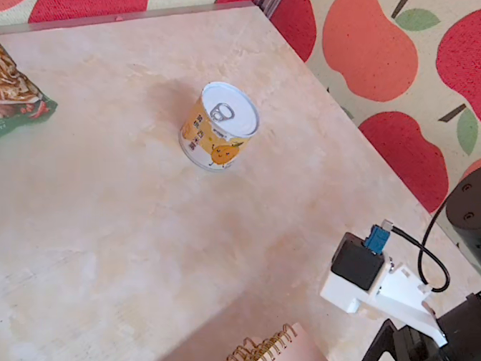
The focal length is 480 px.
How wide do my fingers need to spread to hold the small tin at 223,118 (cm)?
6.8
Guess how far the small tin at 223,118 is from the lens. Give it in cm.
52.3
